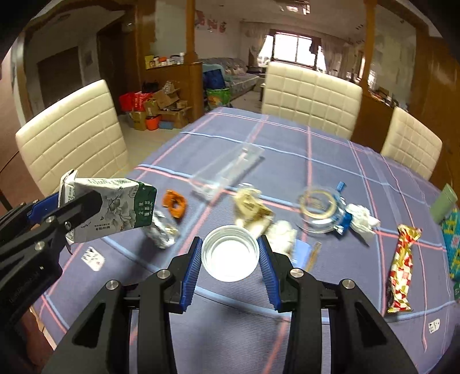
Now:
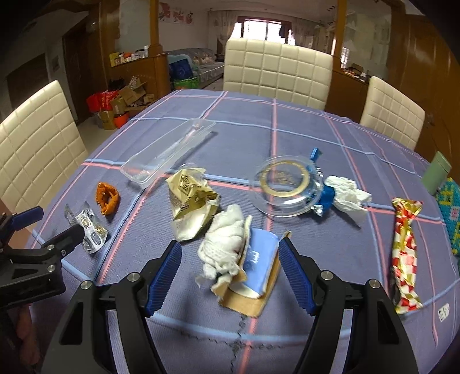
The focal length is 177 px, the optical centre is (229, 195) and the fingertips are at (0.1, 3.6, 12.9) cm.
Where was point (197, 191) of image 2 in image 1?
[259, 209]
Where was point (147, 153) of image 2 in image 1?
[209, 170]
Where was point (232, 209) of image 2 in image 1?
[284, 224]
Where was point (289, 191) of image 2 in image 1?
[320, 213]
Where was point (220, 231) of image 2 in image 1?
[279, 238]
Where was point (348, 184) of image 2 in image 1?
[362, 212]
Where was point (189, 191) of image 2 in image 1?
[253, 208]
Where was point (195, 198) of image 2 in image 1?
[257, 213]
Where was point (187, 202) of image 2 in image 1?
[252, 216]
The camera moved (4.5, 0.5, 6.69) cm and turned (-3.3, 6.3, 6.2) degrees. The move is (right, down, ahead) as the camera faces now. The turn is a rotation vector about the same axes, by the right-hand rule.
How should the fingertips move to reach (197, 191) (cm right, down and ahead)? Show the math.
Same point in image 1: (259, 209)
Lens distortion: small
Without the rotation = (259, 209) rotated by (3.3, -6.3, -6.2) degrees = (240, 196)
Parallax in x = 240 - 197 = 43 px
Pixels from centre = 240 - 229 = 11 px
Depth = (focal length · move right - pixels from centre · move ahead) / parallax = (177 · 4.5 - 11 · 6.69) / 43 = (796.5 - 73.59) / 43 = 722.91 / 43 = 16.8 cm
Right of the camera = (x - centre x) · depth / focal length = (197 - 229) · 16.8 / 177 = -3.0 cm
Down from the camera = (y - centre y) · depth / focal length = (191 - 195) · 16.8 / 177 = -0.4 cm
From the fingertips = (right, down, depth) - fingertips = (-3.0, -0.4, 16.8) - (0.1, 3.6, 12.9) = (-3.1, -4.0, 3.9) cm
Between the fingers? no
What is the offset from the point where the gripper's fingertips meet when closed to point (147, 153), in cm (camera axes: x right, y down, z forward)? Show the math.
Same point in image 1: (209, 170)
Lens distortion: too large to triangulate
Depth ≈ 23.7 cm
Right of the camera ≈ -12.2 cm
Down from the camera ≈ -6.3 cm
From the fingertips = (right, down, depth) - fingertips = (-12.2, -6.3, 23.7) - (0.1, 3.6, 12.9) = (-12.3, -9.9, 10.8) cm
Between the fingers? no
